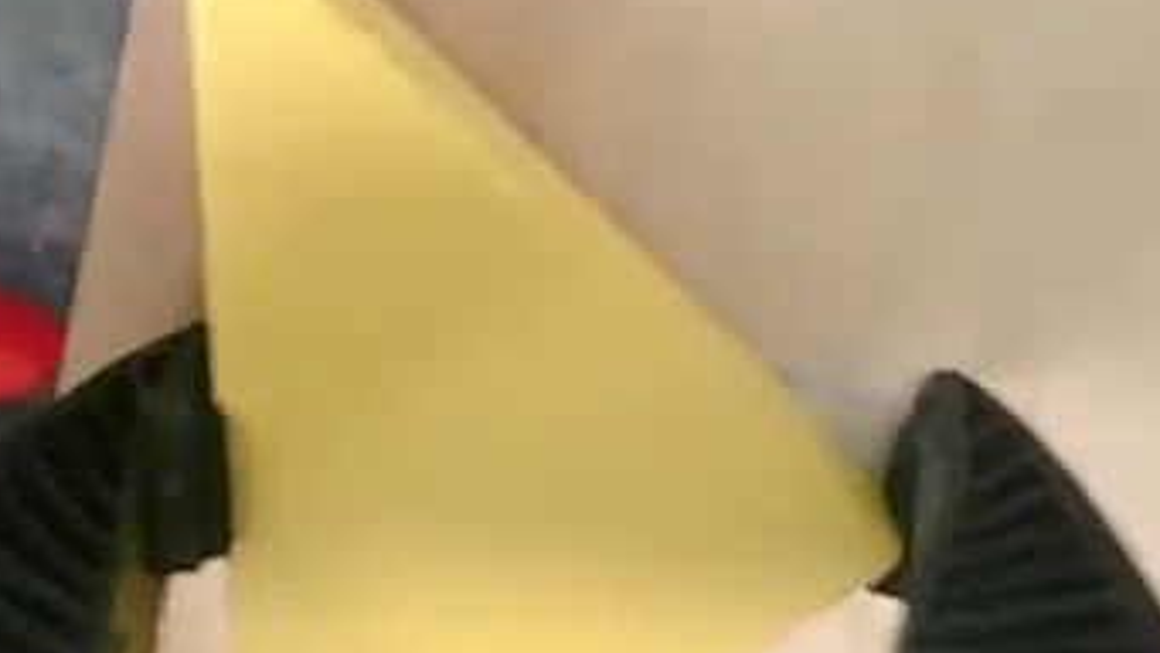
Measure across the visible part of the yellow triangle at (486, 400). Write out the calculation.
Physical size ~ 4.0 cm
Edge pixels: (228, 418), (775, 380)
Size in the image = sqrt((775 - 228)**2 + (418 - 380)**2) = 548 px
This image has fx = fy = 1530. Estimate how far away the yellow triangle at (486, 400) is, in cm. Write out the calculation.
Depth = focal length * physical size / size in the image = 1530 * 4.0 / 548 = 11.2 cm
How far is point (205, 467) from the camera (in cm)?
11.1
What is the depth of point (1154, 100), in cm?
12.1
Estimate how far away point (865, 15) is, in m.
0.119
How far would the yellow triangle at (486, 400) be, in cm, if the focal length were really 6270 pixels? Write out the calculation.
Depth = focal length * physical size / size in the image = 6270 * 4.0 / 548 = 45.8 cm
